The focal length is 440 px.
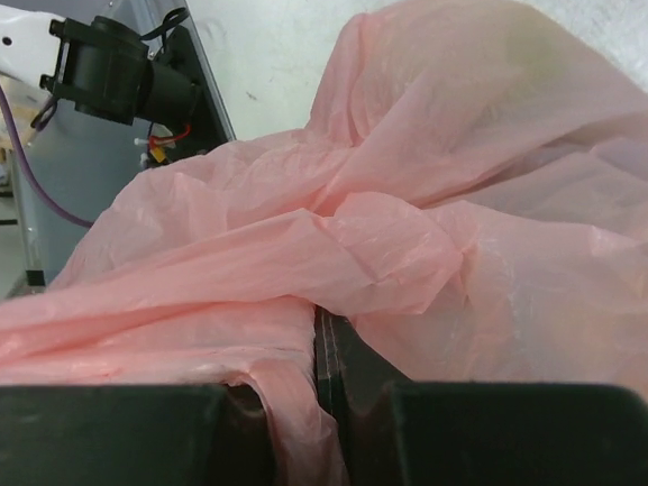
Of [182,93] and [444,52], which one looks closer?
[444,52]

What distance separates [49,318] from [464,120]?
0.657 feet

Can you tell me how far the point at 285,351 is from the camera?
9.6cm

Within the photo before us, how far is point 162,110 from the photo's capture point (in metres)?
0.469

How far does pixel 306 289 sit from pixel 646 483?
0.114 m

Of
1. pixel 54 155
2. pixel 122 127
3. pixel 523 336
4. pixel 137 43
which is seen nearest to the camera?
pixel 523 336

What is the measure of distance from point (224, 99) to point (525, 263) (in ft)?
1.248

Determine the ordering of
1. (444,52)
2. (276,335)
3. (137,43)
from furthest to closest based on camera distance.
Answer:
(137,43), (444,52), (276,335)

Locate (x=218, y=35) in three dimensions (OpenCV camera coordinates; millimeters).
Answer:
(-118, -232, 493)

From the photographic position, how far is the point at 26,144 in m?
0.813

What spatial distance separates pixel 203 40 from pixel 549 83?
0.402 m

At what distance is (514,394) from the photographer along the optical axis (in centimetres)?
3.2

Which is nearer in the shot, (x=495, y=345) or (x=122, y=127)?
(x=495, y=345)

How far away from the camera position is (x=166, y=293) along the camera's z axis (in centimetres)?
13.1

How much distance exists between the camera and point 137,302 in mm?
128

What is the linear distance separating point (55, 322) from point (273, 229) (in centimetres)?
7.3

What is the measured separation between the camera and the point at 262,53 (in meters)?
0.446

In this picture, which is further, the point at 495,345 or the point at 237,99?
the point at 237,99

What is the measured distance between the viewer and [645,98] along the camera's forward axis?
0.795 feet

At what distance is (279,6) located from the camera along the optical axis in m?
0.437

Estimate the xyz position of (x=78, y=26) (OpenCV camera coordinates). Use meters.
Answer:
(-0.215, -0.189, 0.381)

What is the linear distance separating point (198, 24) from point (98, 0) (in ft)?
0.863

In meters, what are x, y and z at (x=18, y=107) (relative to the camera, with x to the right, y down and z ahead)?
(-0.513, -0.228, 0.728)
